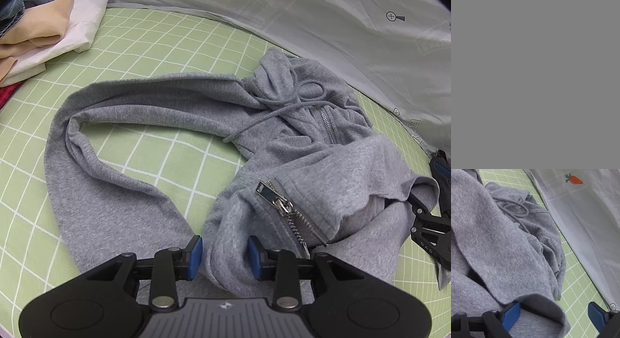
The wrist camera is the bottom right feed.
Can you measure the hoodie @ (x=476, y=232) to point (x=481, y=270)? 4.3 centimetres.
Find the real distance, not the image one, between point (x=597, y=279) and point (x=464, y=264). 42.6 centimetres.
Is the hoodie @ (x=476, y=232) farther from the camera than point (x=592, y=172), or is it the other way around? Point (x=592, y=172).
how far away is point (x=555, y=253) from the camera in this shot 31.8 centimetres.
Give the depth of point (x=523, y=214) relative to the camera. 30.6 centimetres.
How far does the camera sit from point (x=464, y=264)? 13.9 centimetres.
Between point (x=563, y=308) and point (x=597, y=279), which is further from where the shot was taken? Point (x=597, y=279).
